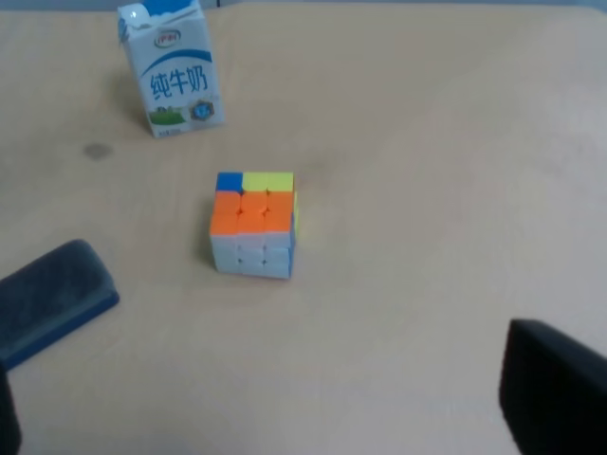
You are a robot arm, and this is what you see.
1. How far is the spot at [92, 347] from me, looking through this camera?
15.9 inches
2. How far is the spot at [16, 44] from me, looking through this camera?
23.5 inches
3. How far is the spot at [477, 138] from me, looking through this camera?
20.4 inches
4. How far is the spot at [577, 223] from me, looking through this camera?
18.2 inches
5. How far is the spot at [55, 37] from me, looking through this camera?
23.7 inches
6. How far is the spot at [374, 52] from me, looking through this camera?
23.1 inches
